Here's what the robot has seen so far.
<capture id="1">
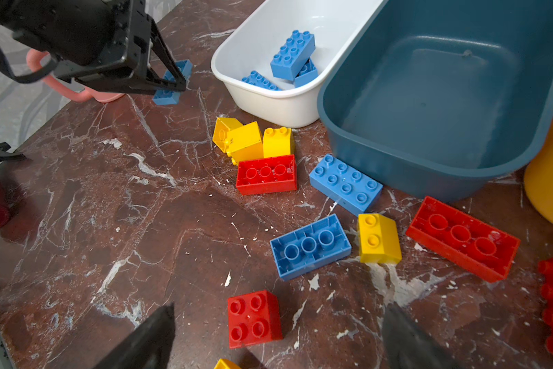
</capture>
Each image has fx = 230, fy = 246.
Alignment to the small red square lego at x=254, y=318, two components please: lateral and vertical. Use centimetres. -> About 1.6 centimeters to the left and 6.9 centimeters down.
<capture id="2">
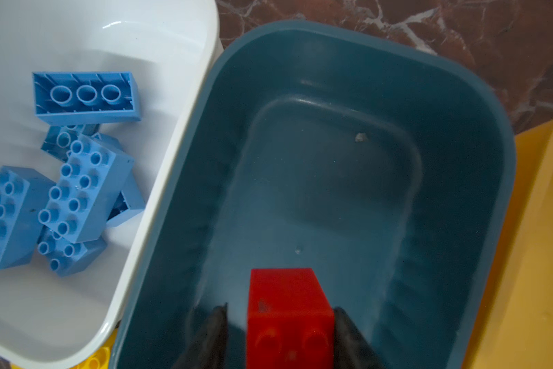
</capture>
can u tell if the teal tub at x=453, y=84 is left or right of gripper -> For the teal tub at x=453, y=84, it's right.
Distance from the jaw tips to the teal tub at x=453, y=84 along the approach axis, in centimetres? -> Around 6.8 centimeters to go.
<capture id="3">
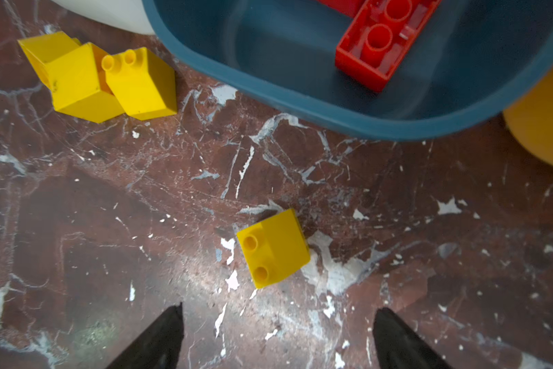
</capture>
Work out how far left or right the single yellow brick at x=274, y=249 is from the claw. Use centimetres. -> Looks like 0.2 centimeters to the left.
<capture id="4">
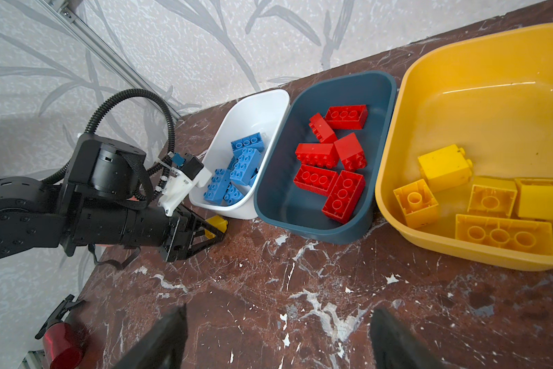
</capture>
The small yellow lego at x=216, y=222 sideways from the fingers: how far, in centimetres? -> Around 11.0 centimeters to the left.
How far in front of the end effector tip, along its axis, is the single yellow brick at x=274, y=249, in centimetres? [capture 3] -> Something like 3.6 centimeters.
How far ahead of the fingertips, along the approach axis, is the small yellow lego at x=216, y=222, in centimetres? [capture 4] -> Roughly 28.4 centimeters.
